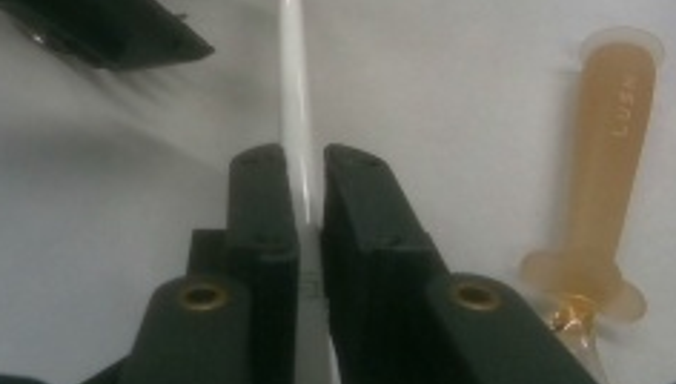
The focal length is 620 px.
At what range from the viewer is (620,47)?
179 mm

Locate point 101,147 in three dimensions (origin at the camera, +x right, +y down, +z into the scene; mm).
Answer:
(-63, -12, 160)

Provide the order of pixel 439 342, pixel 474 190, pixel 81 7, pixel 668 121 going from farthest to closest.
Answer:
pixel 668 121 > pixel 474 190 > pixel 81 7 > pixel 439 342

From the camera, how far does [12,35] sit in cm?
17.3

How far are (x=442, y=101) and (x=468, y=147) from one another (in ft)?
0.05

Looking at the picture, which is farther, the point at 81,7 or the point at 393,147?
the point at 393,147

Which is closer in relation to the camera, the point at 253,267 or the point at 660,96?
the point at 253,267

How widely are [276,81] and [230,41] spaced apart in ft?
0.07

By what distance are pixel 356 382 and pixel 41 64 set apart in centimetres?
14.0

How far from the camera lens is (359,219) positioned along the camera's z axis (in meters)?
0.08

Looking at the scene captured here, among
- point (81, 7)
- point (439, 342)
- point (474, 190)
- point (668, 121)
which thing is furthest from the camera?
point (668, 121)

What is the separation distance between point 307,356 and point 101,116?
10.9 cm

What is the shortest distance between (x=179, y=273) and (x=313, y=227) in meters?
0.06

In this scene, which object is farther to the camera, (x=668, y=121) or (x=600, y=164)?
(x=668, y=121)

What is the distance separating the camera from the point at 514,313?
0.07 meters

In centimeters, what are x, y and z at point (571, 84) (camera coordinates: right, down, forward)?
(6.7, -3.2, 19.2)

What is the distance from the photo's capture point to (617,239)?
155 millimetres

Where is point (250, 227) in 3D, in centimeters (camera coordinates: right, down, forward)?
(-1.1, 0.5, 8.0)

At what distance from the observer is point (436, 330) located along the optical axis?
0.07m

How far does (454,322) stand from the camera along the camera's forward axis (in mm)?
68

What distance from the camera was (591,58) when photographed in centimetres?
18.3

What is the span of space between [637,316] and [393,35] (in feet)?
0.33

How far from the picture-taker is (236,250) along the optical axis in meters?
0.07
